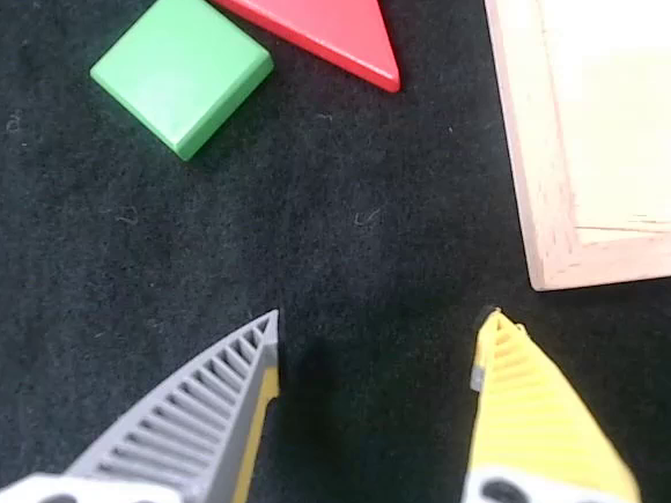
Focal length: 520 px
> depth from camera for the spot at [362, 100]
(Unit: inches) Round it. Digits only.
6
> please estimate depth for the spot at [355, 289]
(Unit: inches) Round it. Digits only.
5
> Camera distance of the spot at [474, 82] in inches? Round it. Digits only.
6
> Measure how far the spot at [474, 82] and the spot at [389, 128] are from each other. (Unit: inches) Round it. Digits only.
1
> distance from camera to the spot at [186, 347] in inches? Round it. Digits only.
5
